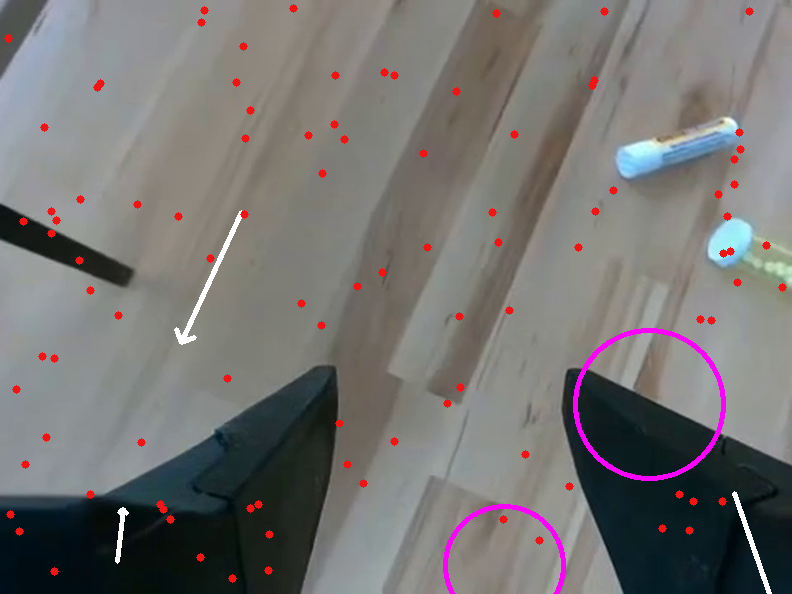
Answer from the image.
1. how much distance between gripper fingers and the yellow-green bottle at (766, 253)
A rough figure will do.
298 millimetres
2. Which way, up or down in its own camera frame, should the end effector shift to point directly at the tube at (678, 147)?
up
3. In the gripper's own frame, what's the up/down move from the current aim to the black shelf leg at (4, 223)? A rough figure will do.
20 millimetres up
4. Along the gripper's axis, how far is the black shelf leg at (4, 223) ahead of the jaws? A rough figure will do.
78 millimetres
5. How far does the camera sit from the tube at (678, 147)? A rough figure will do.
307 millimetres
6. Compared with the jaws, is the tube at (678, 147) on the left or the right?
right
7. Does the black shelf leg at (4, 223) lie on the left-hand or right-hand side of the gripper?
left
